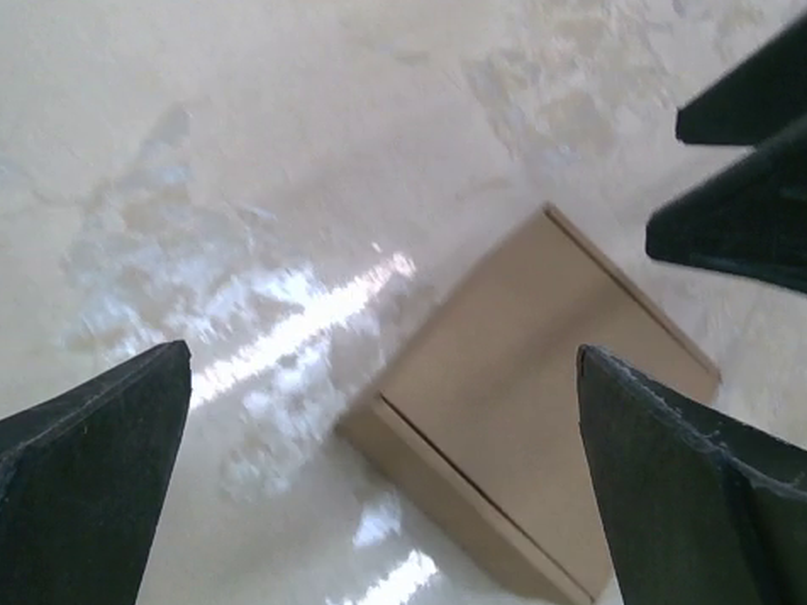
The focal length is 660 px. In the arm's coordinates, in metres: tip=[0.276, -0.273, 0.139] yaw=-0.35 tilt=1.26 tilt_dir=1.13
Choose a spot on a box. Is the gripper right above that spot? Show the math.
Box: pixel (468, 421)
Spot straight below the gripper: (301, 437)
Error right in the picture ≈ 0.049 m
Error up in the picture ≈ 0.001 m
Picture right, in the arm's axes = (cos(yaw), sin(yaw)) = (cos(-0.35), sin(-0.35)) = (0.939, -0.343)
Picture up, in the arm's axes = (-sin(yaw), cos(yaw)) = (0.343, 0.939)
Move = error right × picture right + error up × picture up = 0.049 × (0.939, -0.343) + 0.001 × (0.343, 0.939) = (0.046, -0.016) m
New position = tip + move = (0.276, -0.273) + (0.046, -0.016) = (0.322, -0.289) m
Distance to move = √(0.046² + (-0.016)²) = 0.049 m
Lined up (within 0.02 m)? 0.049 ≥ 0.02, so no
